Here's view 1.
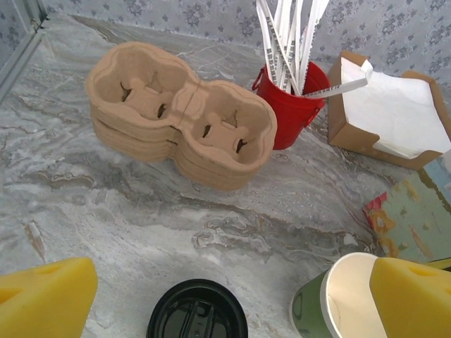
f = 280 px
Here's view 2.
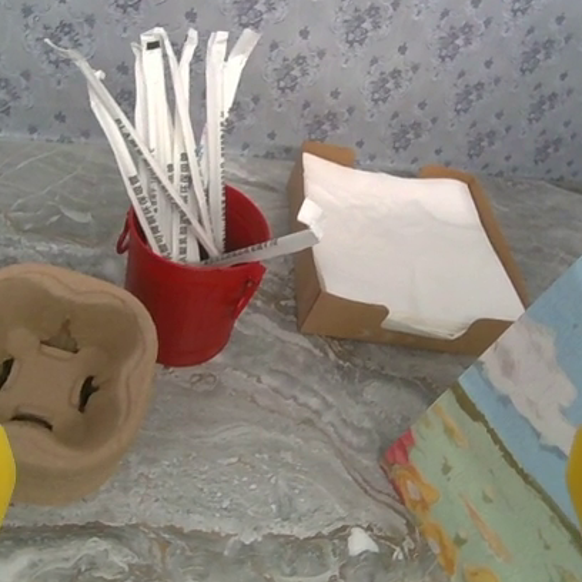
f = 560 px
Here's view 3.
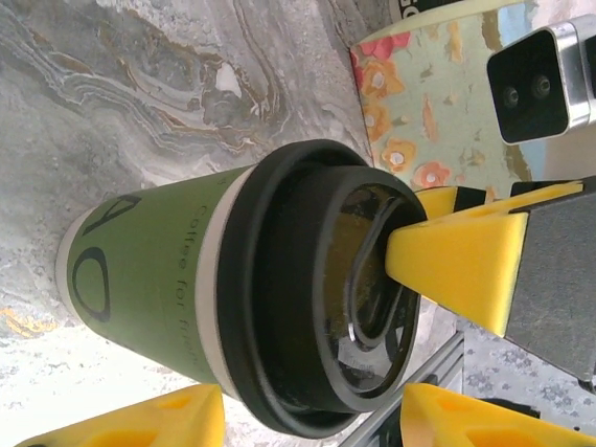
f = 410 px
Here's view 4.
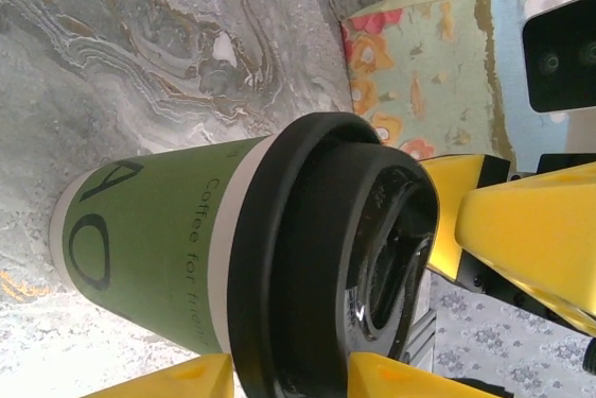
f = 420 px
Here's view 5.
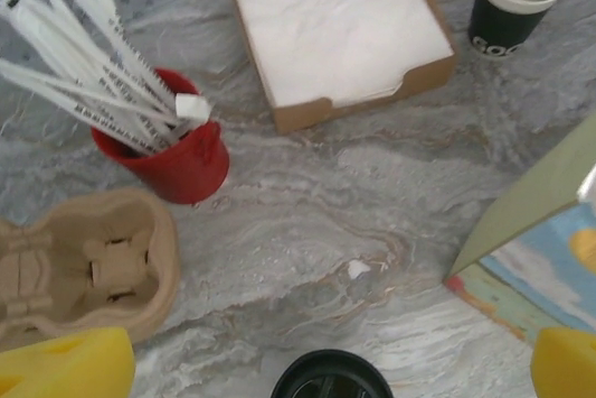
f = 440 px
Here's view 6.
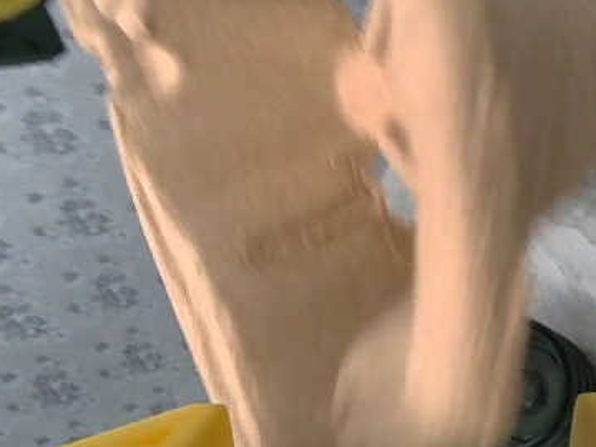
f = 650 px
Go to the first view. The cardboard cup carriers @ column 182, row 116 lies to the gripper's left.
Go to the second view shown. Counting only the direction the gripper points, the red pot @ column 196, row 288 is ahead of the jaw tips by 0.250 m.
